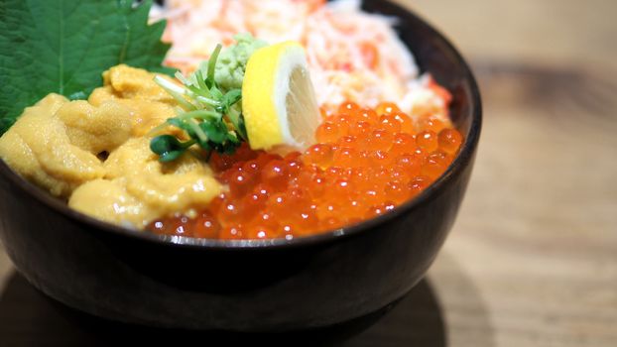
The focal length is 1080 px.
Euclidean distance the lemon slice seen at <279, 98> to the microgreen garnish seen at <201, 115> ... 2.2 centimetres
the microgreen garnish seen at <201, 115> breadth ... 3.0 centimetres
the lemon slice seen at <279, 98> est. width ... 2.7 centimetres
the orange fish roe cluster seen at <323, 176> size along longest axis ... 8.8 centimetres
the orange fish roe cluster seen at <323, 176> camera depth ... 29.1 centimetres
